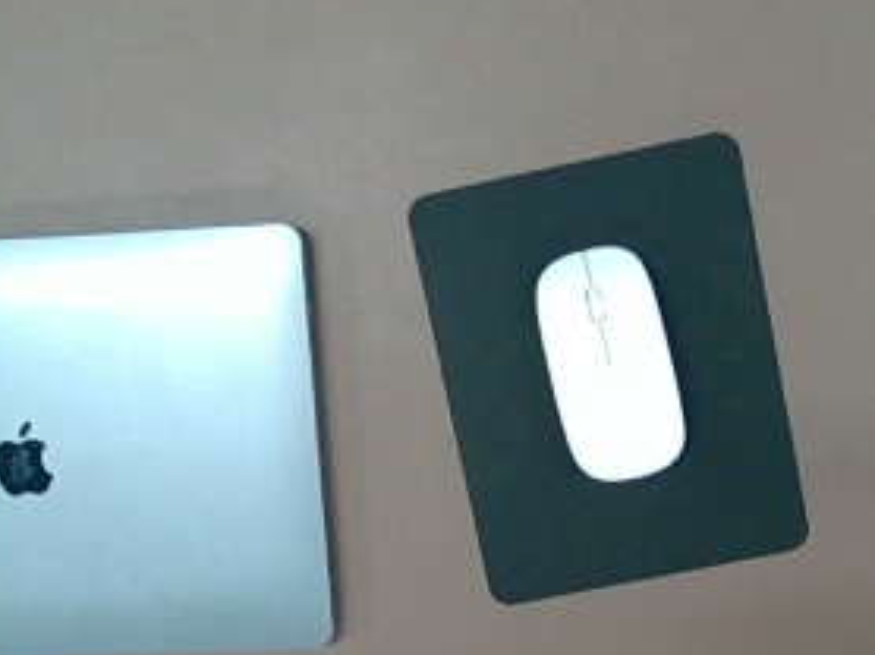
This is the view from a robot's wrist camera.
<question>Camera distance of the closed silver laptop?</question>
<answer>The depth is 0.610 m.</answer>
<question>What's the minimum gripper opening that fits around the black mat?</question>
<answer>It measures about 0.164 m.</answer>
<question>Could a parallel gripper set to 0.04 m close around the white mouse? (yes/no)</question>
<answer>no</answer>
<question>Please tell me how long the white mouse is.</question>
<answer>It measures roughly 0.113 m.</answer>
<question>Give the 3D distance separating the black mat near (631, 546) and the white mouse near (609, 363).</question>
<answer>Estimated: 0.096 m.</answer>
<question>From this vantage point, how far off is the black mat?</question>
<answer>Roughly 0.620 m from the viewpoint.</answer>
